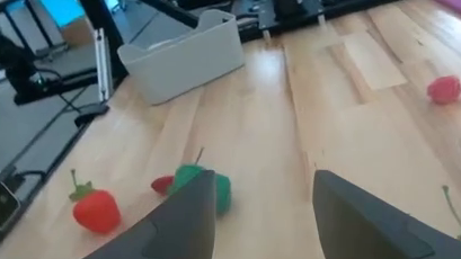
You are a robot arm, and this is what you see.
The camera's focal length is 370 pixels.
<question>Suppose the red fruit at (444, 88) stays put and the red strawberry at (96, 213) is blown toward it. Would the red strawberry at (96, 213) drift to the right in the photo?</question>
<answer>yes</answer>
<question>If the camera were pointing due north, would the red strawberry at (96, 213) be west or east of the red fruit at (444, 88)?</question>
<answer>west</answer>
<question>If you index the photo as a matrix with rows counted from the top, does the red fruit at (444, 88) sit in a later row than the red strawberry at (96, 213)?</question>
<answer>no</answer>
